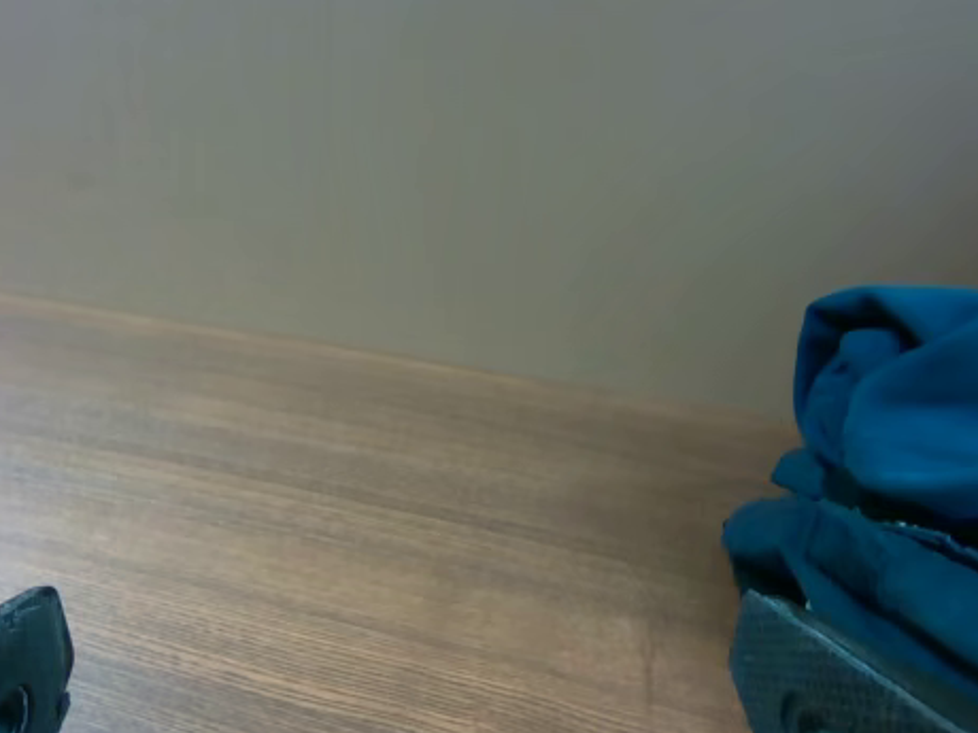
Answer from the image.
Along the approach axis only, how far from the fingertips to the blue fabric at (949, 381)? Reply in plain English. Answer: The remaining forward travel before the fingers are even with the blue fabric at (949, 381) is 0.185 m.
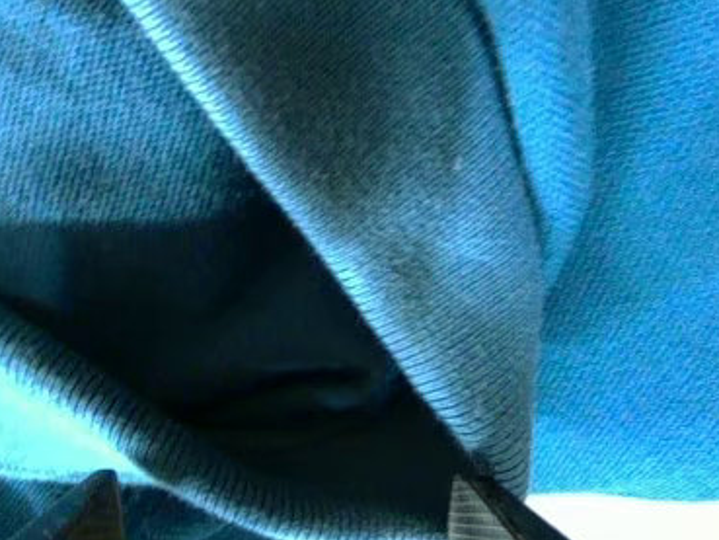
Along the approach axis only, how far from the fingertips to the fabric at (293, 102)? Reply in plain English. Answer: The remaining forward travel before the fingers are even with the fabric at (293, 102) is 0.011 m.
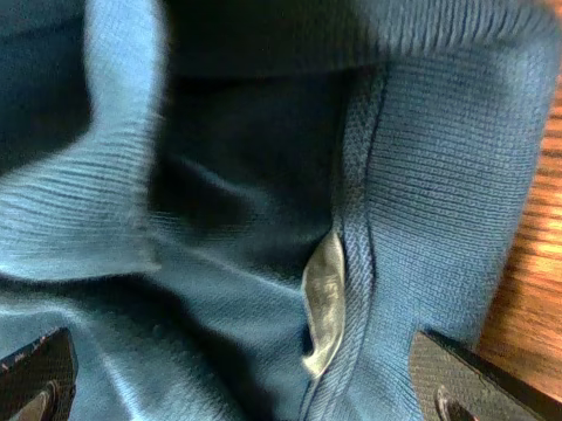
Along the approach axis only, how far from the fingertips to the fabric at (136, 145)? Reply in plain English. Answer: The remaining forward travel before the fingers are even with the fabric at (136, 145) is 0.007 m.
